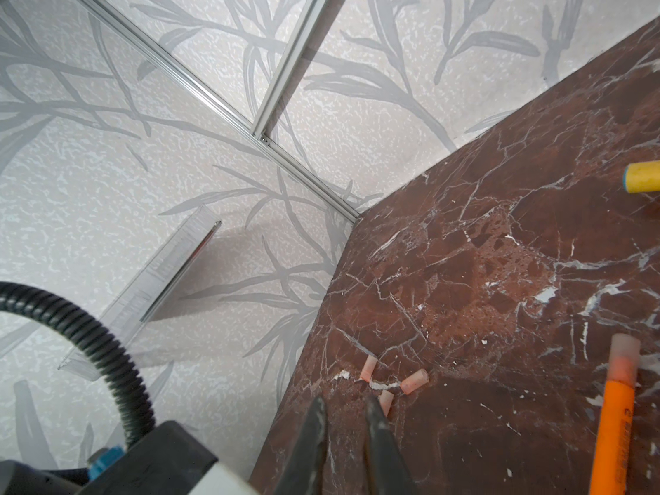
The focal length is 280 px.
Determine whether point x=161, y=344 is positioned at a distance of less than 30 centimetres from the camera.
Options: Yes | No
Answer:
No
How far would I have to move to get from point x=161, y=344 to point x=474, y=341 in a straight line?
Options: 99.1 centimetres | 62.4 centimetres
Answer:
62.4 centimetres
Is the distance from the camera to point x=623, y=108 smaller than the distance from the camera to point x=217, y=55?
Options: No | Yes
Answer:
Yes
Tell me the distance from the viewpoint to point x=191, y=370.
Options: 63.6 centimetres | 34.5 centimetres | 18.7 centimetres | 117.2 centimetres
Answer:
63.6 centimetres
